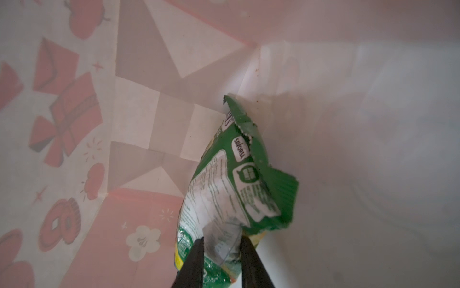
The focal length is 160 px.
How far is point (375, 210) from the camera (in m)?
0.081
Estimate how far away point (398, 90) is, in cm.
7.7
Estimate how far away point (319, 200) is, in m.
0.103
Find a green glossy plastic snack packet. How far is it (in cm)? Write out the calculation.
Position in the image: (224, 179)
Endpoints: (190, 181), (290, 222)
Apparent span = √((290 − 190)² + (222 − 181)²) = 108 px
True span ≈ 6.1 cm
Depth = focal length × true span ÷ apparent span = 160 × 6.1 ÷ 108 = 9.0 cm
